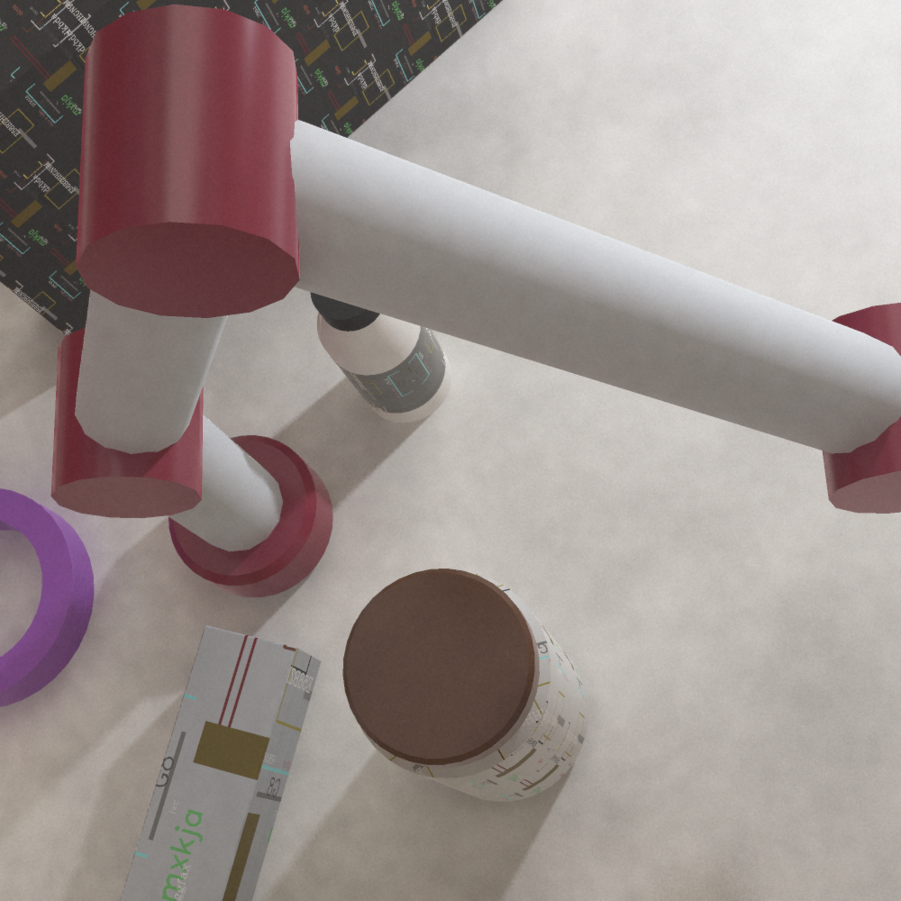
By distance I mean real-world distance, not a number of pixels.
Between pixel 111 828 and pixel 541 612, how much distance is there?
0.751 feet

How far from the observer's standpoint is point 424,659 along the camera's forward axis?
1.718ft

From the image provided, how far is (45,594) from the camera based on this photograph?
0.697 metres

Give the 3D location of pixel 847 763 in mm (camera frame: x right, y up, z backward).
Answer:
(172, -135, -618)

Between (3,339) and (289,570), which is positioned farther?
(3,339)

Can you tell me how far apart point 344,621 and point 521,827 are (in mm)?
128

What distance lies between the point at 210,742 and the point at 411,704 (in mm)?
157

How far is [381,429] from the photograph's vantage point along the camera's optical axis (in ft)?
2.336

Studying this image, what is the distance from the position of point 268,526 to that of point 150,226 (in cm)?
33.2

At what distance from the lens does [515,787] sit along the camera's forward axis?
0.593m

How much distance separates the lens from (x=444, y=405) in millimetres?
709

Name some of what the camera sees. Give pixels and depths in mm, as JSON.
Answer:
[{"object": "bottle", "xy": [385, 359], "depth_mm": 635}]

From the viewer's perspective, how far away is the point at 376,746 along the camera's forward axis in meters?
0.537

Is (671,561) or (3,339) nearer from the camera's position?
(671,561)

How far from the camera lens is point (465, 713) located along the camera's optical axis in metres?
0.515

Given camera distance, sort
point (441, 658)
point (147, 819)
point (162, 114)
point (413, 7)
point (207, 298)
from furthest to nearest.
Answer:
1. point (413, 7)
2. point (147, 819)
3. point (441, 658)
4. point (207, 298)
5. point (162, 114)

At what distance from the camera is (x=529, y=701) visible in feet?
1.694

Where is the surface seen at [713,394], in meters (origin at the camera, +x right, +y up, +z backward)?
(0.084, 0.018, -0.458)
